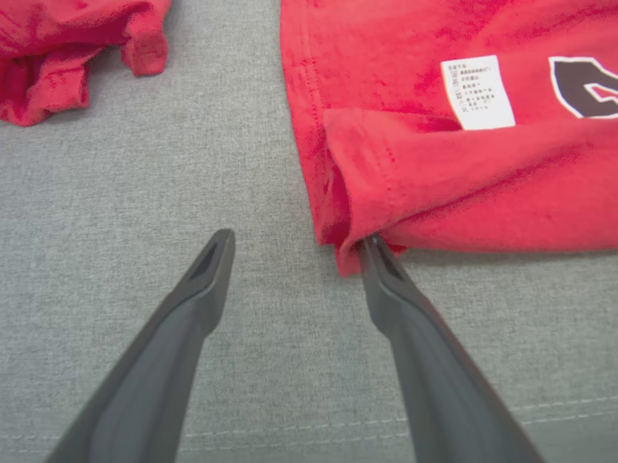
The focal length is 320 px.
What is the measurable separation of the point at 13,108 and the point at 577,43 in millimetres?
322

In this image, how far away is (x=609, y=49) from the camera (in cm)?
17.5

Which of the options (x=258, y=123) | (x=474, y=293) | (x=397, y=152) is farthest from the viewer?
(x=258, y=123)

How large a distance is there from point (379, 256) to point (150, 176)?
119 millimetres

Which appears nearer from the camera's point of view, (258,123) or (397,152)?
(397,152)

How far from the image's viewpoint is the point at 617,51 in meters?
0.175

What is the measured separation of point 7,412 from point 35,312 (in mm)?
44

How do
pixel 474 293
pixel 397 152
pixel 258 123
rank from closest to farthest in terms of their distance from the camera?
1. pixel 397 152
2. pixel 474 293
3. pixel 258 123

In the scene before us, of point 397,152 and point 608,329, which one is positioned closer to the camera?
point 397,152

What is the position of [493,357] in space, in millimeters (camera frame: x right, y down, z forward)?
(76, 52, 134)

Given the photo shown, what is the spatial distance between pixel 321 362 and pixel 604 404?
0.120 m

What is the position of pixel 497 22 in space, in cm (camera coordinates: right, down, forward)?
(10.7, -11.9, 17.7)

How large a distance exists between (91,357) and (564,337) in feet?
0.654

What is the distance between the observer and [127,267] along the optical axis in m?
0.135

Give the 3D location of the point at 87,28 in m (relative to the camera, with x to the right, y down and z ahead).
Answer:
(-0.117, -0.108, 0.151)

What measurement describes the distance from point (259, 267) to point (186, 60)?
13.7 centimetres

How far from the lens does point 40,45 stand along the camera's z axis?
0.149 metres

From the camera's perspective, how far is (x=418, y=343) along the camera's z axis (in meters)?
0.070

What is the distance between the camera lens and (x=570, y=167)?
13.2 centimetres

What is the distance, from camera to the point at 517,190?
129 millimetres

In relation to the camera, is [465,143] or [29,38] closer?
[465,143]

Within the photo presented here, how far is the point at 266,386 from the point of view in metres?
0.128

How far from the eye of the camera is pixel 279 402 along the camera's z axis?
0.421 feet
